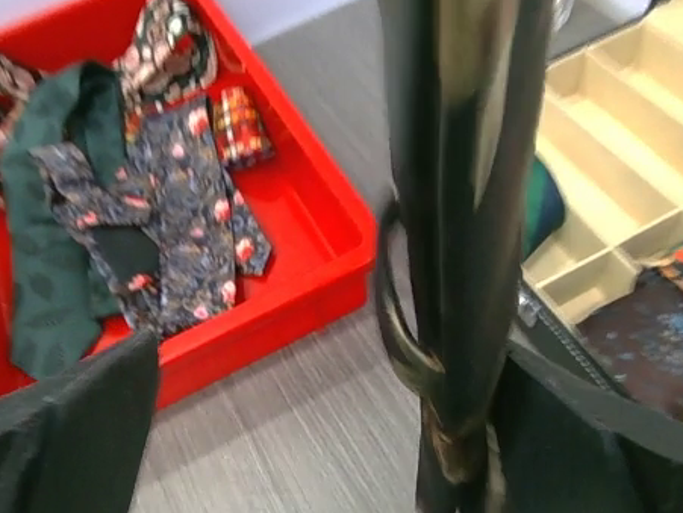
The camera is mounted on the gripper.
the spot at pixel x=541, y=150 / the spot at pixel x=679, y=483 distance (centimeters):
45.0
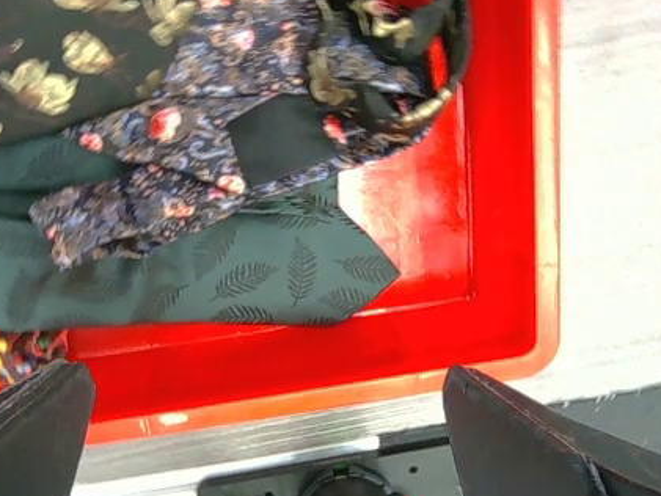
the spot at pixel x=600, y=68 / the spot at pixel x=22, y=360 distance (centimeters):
36.7
